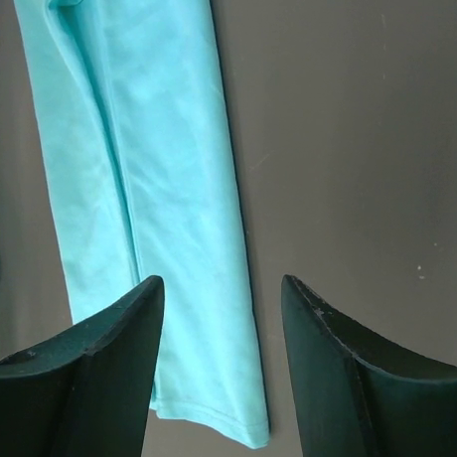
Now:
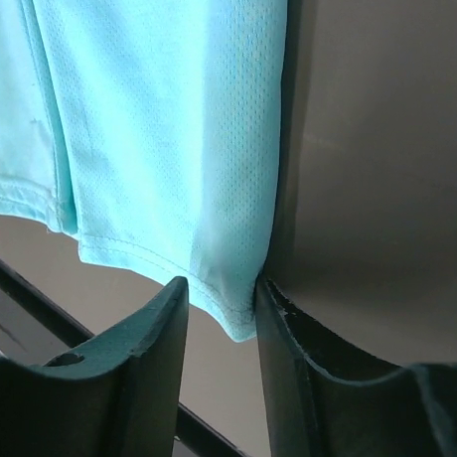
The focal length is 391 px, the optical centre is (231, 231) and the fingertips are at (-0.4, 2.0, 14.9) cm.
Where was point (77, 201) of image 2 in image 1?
[157, 379]
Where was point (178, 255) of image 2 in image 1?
[215, 403]
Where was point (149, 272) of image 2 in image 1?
[200, 419]
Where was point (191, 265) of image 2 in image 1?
[223, 408]
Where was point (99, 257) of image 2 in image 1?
[170, 414]
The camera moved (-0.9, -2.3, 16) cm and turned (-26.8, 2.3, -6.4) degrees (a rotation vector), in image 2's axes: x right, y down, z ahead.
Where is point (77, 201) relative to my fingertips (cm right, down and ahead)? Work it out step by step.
Same point in image 1: (157, 379)
Lens distortion: small
Corrected for the turn = (157, 379) rotated by (26.8, -2.3, 6.4) degrees = (140, 181)
Disparity in x = 140 - 77 = 63 px
Pixels from centre = 140 - 231 = -91 px
Depth = (focal length · move right - pixels from centre · move ahead) / disparity = (391 · (-0.9) - (-91) · 16) / 63 = (-351.9 - (-1456)) / 63 = 1104.1 / 63 = 17.5 cm
Right of the camera = (x - centre x) · depth / focal length = (77 - 231) · 17.5 / 391 = -6.9 cm
Down from the camera = (y - centre y) · depth / focal length = (201 - 231) · 17.5 / 391 = -1.3 cm
Offset = (right, down, depth) - fingertips = (-6.9, -1.3, 17.5) - (-0.4, 2.0, 14.9) = (-6.5, -3.3, 2.6) cm
Between the fingers? no
